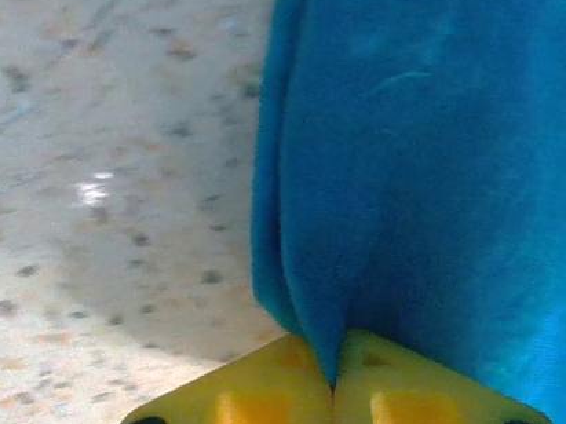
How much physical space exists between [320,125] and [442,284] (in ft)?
0.111

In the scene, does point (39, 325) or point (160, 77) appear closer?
point (160, 77)

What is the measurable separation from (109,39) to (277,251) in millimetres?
39

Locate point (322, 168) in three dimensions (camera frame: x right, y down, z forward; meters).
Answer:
(0.006, -0.006, 0.079)

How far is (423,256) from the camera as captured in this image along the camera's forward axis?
85 mm

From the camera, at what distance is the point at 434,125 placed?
0.076 m

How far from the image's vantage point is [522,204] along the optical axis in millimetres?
81

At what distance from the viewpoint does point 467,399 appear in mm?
68

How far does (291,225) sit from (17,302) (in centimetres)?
5.0

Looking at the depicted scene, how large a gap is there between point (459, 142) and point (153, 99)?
0.045 meters

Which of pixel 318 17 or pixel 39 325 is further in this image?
pixel 39 325

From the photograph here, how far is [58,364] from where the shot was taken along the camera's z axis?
0.101m

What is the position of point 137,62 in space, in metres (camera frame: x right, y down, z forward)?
(-0.020, -0.021, 0.076)

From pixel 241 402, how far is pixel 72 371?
0.043 m

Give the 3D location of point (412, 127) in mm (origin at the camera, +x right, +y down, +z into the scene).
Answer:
(19, -12, 77)

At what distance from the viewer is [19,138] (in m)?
0.082

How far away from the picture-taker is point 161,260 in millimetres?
90

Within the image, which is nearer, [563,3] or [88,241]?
[563,3]

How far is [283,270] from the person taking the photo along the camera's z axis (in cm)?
8.6

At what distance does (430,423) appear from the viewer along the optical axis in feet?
0.236

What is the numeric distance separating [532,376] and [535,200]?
34mm
